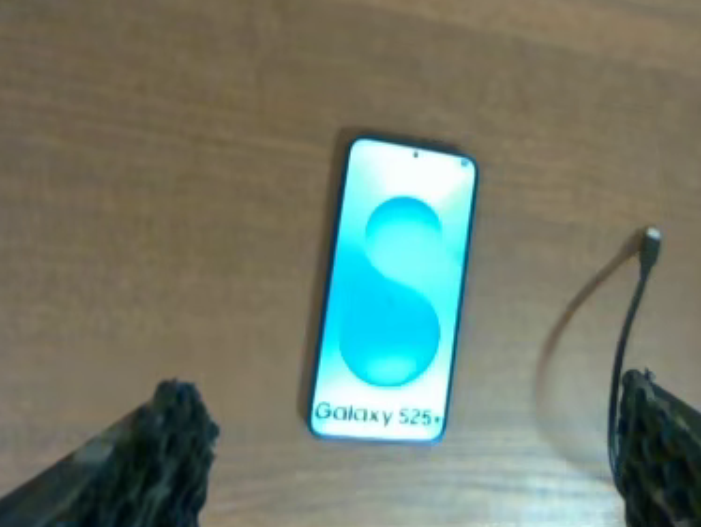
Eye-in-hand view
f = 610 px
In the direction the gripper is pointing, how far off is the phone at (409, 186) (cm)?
Still 23.4 cm.
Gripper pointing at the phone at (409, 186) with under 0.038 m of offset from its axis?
nope
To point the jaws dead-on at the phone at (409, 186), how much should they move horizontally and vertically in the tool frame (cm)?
Shift 0.4 cm to the left and 6.9 cm down.
